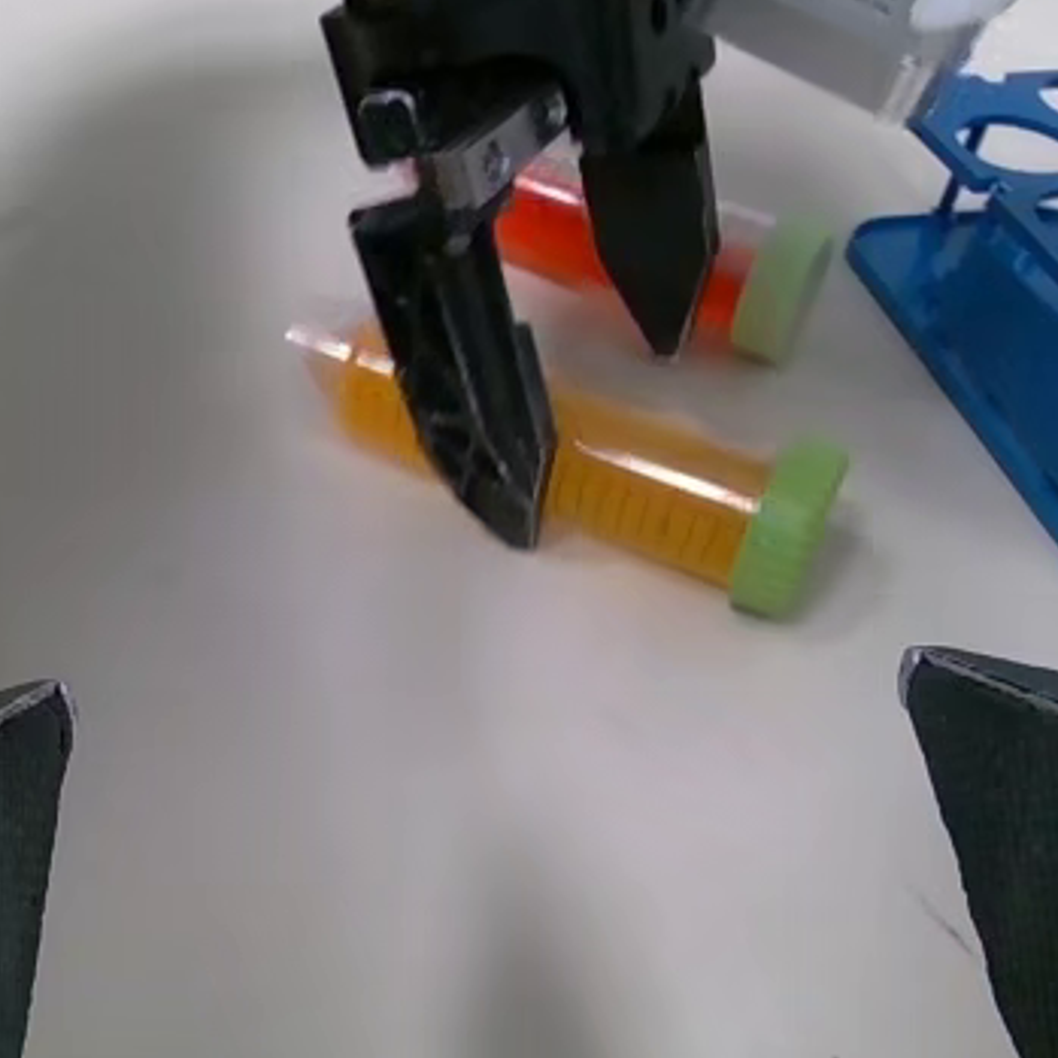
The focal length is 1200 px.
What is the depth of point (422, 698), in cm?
21.1
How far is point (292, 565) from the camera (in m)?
0.231
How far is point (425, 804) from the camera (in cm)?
19.6
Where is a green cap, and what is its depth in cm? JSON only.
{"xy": [789, 529], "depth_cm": 21.2}
